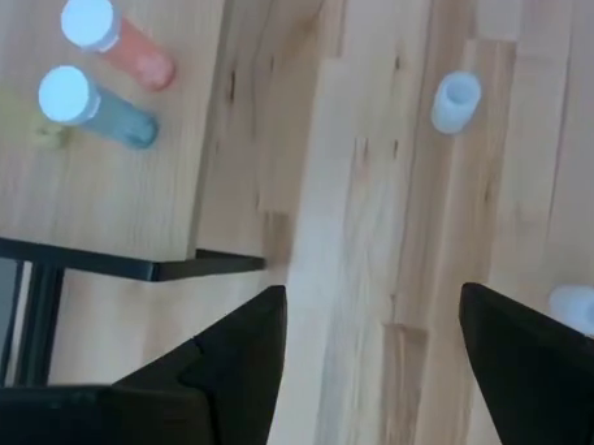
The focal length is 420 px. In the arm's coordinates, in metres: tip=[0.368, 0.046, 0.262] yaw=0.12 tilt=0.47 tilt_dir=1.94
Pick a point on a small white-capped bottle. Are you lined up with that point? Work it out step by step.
Small white-capped bottle: at (585, 309)
Going straight down, the gripper lands at: (385, 283)
Error right in the picture ≈ 0.144 m
Error up in the picture ≈ -0.018 m
Picture right, in the arm's axes = (cos(yaw), sin(yaw)) = (cos(0.12), sin(0.12)) = (0.993, 0.120)
Picture up, in the arm's axes = (-sin(yaw), cos(yaw)) = (-0.120, 0.993)
Move = error right × picture right + error up × picture up = 0.144 × (0.993, 0.120) + (-0.018) × (-0.120, 0.993) = (0.145, -0.001) m
Target = tip + move = (0.368, 0.046) + (0.145, -0.001) = (0.513, 0.045) m
Distance to move = √(0.145² + (-0.001)²) = 0.145 m
Lined up (within 0.02 m)? 0.145 ≥ 0.02, so no
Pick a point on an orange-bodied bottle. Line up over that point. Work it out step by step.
Orange-bodied bottle: at (98, 29)
Going straight down, the gripper lands at: (385, 283)
Error right in the picture ≈ -0.128 m
Error up in the picture ≈ 0.122 m
Picture right, in the arm's axes = (cos(yaw), sin(yaw)) = (cos(0.12), sin(0.12)) = (0.993, 0.120)
Picture up, in the arm's axes = (-sin(yaw), cos(yaw)) = (-0.120, 0.993)
Move = error right × picture right + error up × picture up = -0.128 × (0.993, 0.120) + 0.122 × (-0.120, 0.993) = (-0.142, 0.106) m
Target = tip + move = (0.368, 0.046) + (-0.142, 0.106) = (0.226, 0.152) m
Distance to move = √((-0.142)² + 0.106²) = 0.177 m
Lined up already (within 0.02 m)? 0.177 ≥ 0.02, so no
